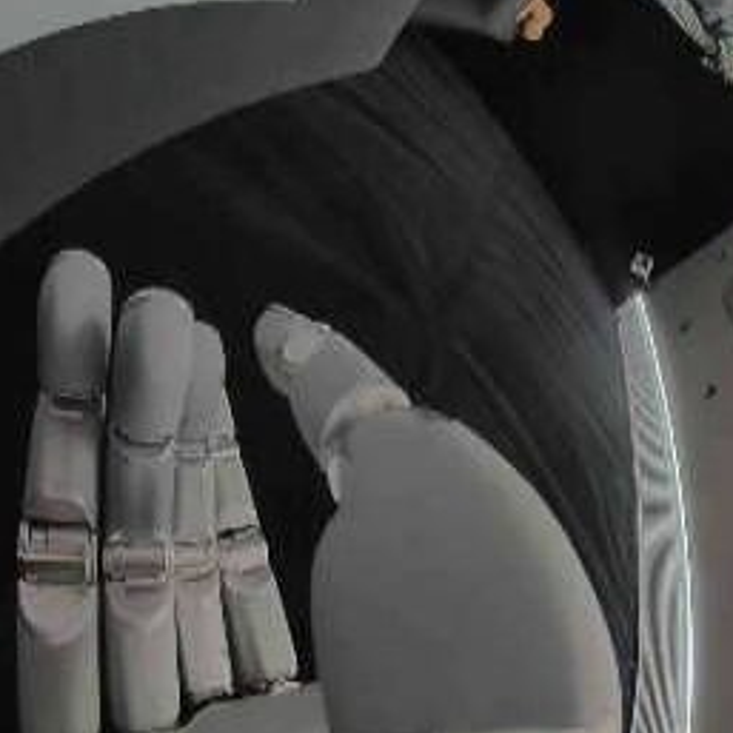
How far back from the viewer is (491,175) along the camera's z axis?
1.74 meters

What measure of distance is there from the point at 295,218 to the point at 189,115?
21.09 inches

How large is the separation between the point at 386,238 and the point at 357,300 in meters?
0.23

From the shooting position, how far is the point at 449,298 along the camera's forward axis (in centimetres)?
114.7

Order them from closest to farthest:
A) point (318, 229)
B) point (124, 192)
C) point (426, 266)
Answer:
1. point (124, 192)
2. point (318, 229)
3. point (426, 266)

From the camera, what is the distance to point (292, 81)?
0.49 metres

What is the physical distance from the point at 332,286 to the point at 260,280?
0.17 metres

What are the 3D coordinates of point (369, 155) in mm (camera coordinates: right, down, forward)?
(22, -524, 1161)

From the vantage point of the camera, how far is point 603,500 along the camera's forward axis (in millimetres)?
1468

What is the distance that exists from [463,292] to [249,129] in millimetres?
719

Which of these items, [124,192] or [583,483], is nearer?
[124,192]

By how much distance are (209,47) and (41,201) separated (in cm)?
18.3

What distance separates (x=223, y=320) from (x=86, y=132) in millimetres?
449

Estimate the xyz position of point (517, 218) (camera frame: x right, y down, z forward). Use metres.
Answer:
(0.711, -0.571, 1.752)

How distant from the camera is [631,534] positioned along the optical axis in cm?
161.2

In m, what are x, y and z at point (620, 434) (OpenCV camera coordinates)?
(1.354, 0.224, 1.830)

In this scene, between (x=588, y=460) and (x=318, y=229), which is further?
(x=588, y=460)

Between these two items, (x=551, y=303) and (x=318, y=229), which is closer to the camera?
(x=318, y=229)

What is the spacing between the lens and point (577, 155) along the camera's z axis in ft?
7.24

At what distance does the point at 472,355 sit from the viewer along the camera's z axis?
1128mm

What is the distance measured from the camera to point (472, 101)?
2.01 metres

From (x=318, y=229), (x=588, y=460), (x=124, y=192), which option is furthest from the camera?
(x=588, y=460)

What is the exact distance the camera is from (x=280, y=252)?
814 mm
